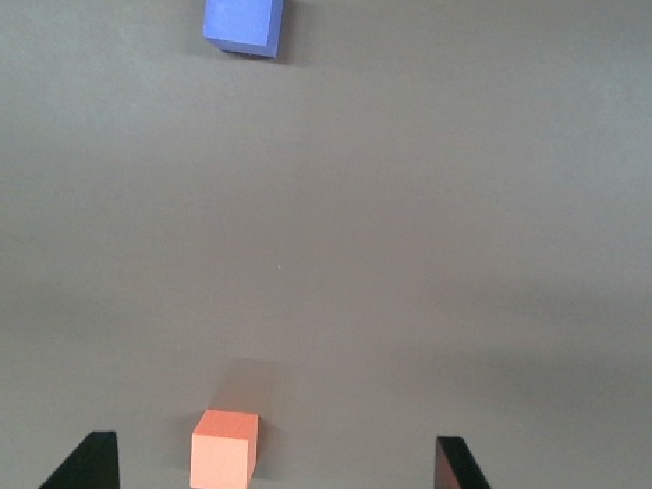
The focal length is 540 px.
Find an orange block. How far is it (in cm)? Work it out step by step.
Pixel: (224, 436)
Opposite edges: (191, 447), (255, 454)
Size in the image = sqrt((255 - 191)^2 + (454 - 447)^2) = 64 px
Actual size: about 6.8 cm
Depth = focal length * actual size / size in the image = 540 * 6.8 / 64 = 57.4 cm
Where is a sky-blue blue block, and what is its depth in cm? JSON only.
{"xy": [244, 3], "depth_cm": 47.8}
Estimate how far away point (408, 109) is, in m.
0.547
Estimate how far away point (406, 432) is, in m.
0.613
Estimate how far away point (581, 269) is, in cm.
56.7
